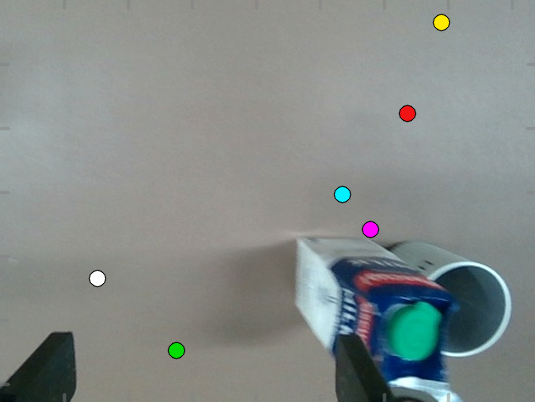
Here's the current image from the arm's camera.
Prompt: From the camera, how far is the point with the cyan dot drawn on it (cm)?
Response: approximately 46.2 centimeters

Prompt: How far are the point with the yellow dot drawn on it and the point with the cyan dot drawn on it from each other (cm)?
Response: approximately 19.8 centimeters

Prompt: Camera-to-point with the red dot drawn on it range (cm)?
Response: approximately 45.9 centimeters

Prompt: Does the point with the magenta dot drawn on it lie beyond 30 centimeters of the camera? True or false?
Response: true

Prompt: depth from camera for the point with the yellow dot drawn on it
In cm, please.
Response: approximately 45.3 centimeters

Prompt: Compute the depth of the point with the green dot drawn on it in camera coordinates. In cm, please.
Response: approximately 46.1 centimeters

